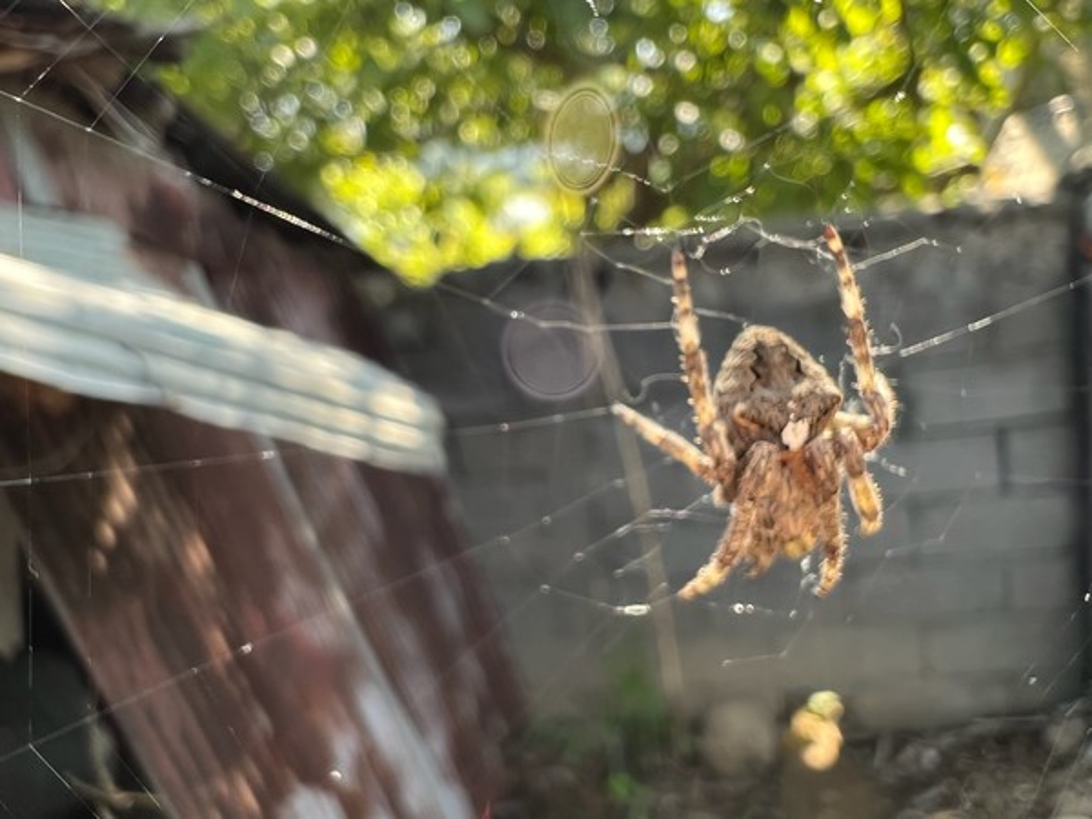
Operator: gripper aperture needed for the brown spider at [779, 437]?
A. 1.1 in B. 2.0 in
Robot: A
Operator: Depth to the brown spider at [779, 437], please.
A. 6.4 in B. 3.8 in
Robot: A
